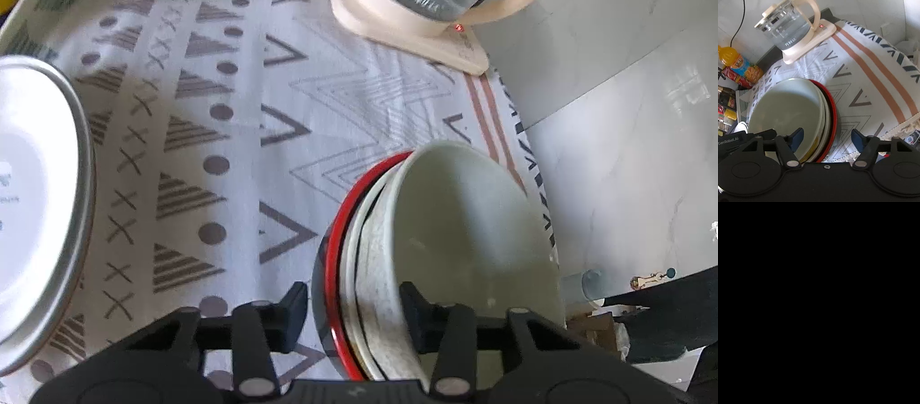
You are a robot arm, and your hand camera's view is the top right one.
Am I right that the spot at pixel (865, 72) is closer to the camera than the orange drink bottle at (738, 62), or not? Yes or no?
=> yes
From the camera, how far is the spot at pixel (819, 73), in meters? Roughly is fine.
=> 0.29 m
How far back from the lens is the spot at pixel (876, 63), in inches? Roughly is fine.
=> 9 in
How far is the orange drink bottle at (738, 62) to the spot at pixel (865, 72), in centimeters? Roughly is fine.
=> 48 cm
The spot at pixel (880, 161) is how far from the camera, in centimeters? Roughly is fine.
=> 5 cm
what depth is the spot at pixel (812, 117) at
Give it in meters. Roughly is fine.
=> 0.19 m
